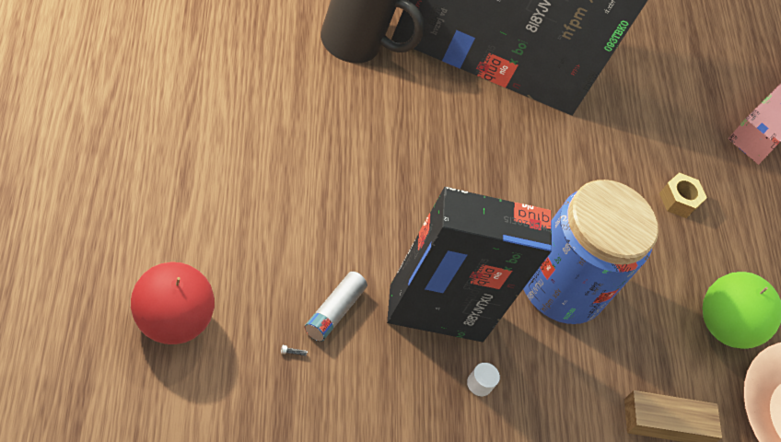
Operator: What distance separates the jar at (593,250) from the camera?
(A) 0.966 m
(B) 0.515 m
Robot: A
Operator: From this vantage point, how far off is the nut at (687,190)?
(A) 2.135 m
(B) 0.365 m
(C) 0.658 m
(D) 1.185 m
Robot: D
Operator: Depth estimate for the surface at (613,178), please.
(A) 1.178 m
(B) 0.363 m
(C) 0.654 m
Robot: A
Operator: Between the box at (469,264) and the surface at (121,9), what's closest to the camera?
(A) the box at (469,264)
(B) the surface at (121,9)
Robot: A
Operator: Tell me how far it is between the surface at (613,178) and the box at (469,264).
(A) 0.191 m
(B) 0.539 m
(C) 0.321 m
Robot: C
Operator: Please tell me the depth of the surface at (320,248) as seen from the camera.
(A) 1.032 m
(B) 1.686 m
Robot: A
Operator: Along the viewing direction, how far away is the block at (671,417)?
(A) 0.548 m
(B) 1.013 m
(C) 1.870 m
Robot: B
